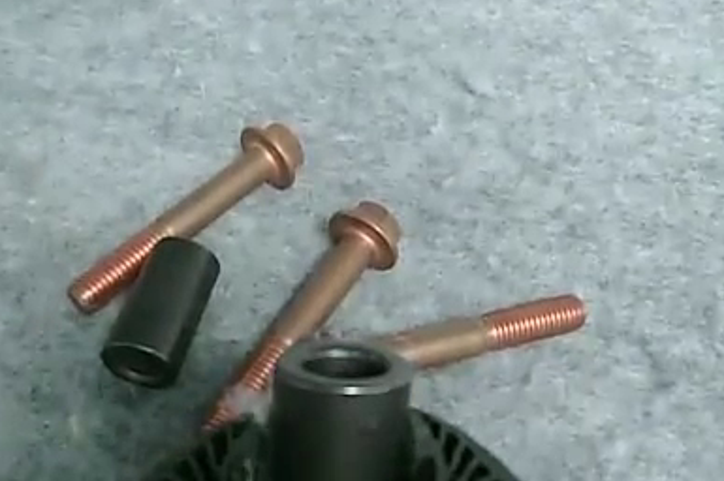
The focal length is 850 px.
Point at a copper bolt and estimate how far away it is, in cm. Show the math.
Position in the image: (273, 156)
Edge pixels: (72, 284), (296, 139)
Size in pixels = sqrt((296 - 72)^2 + (284 - 139)^2) = 267 px
Physical size: about 7.1 cm
Distance = focal length * physical size / size in pixels = 850 * 7.1 / 267 = 22.6 cm
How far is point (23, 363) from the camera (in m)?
0.200
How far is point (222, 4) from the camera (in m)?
0.304
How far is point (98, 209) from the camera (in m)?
0.233
